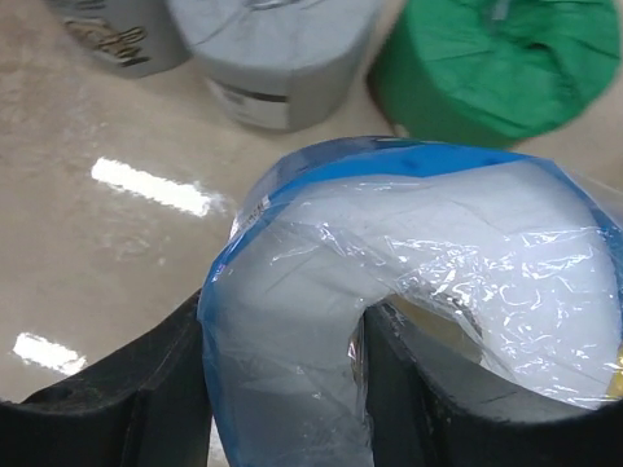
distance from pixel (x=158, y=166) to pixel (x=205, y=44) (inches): 5.0
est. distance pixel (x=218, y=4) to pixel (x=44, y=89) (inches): 7.1
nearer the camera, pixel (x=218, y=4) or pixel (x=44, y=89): pixel (x=218, y=4)
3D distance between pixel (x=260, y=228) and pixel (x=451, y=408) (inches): 2.8
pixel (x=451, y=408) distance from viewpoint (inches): 2.5
